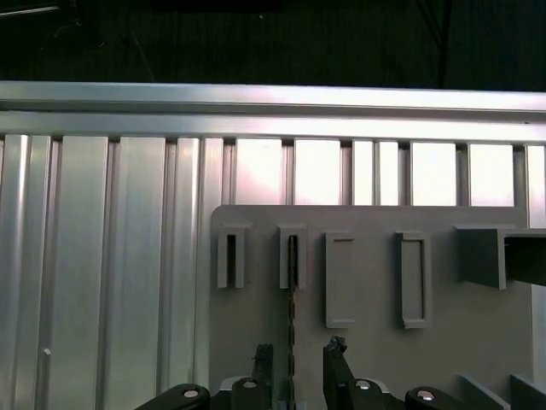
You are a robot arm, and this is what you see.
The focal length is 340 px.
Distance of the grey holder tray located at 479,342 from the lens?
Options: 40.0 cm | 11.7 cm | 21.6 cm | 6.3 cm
21.6 cm
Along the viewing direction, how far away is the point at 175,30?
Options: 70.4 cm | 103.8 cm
103.8 cm
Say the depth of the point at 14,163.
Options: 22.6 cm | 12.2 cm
22.6 cm
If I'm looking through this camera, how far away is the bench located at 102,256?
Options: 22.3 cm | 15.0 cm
22.3 cm
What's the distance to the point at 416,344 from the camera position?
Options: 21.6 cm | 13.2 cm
21.6 cm
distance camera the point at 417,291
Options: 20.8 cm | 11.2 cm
20.8 cm
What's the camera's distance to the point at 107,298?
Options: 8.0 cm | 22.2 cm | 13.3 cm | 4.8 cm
22.2 cm
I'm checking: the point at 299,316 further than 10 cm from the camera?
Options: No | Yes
Yes
